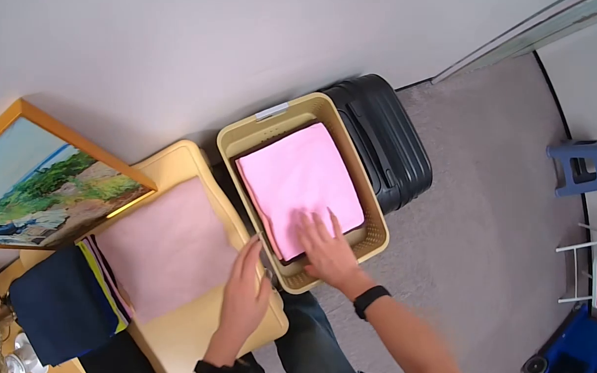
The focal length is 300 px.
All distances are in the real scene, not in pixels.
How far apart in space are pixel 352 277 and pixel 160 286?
0.392 metres

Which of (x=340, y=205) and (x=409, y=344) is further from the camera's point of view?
(x=340, y=205)

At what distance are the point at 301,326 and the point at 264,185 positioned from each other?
0.480 meters

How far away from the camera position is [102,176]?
41.1 cm

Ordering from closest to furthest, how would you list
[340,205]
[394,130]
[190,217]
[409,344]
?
[409,344]
[190,217]
[340,205]
[394,130]

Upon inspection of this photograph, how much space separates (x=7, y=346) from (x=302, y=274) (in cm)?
102.3

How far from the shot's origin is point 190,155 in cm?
60.6

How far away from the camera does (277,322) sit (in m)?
0.614

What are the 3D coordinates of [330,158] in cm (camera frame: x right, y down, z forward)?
(6.9, -6.1, 64.5)

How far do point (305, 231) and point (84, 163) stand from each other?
1.292 ft

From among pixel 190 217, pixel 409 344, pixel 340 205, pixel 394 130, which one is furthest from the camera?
pixel 394 130

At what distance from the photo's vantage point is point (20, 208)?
1.050ft

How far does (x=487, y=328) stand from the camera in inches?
55.57

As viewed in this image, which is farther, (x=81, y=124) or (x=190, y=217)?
(x=190, y=217)

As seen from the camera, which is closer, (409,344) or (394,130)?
(409,344)

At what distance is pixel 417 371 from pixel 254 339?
15.56 inches

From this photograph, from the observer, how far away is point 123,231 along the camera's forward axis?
0.562 m

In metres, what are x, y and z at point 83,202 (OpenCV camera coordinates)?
(-0.380, 0.015, 0.441)

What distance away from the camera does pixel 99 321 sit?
0.430 metres

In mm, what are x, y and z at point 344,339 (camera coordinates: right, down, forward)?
(226, 687, 1244)

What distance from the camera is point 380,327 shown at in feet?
1.318

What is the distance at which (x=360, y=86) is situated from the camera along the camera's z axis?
28.73 inches

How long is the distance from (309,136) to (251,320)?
39.0 cm
